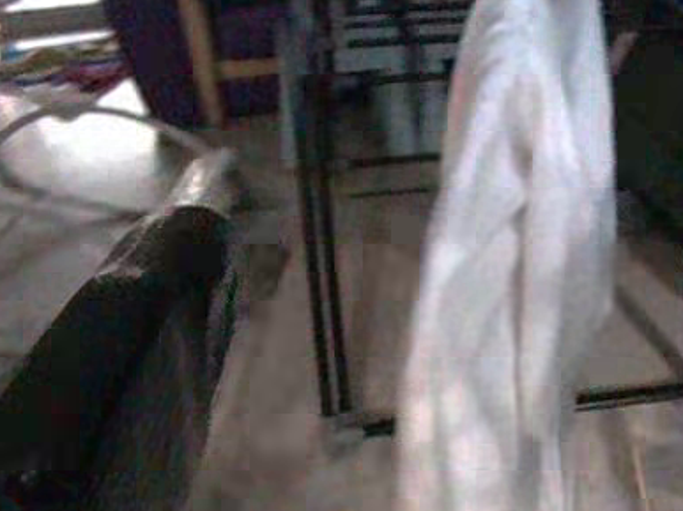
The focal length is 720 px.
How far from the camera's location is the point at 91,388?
65 mm

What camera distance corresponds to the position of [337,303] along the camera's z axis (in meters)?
0.96

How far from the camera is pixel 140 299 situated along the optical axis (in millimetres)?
73

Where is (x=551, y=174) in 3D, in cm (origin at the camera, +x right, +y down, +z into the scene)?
(8.6, -3.3, 28.6)

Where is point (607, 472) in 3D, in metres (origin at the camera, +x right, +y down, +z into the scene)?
(0.356, 0.292, 0.937)

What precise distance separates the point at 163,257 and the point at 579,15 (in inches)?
12.28

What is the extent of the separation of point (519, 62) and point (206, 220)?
0.811 feet

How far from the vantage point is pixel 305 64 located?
0.85 meters

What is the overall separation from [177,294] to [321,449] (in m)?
0.97

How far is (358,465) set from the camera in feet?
3.23

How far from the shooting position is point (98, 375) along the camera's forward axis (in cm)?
6.6

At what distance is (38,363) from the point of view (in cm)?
6.7

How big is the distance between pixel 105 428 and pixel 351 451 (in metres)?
0.97

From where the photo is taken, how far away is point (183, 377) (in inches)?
3.16

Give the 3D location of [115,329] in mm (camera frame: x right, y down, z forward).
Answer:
(-21, 7, 70)

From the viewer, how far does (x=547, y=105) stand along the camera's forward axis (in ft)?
0.97
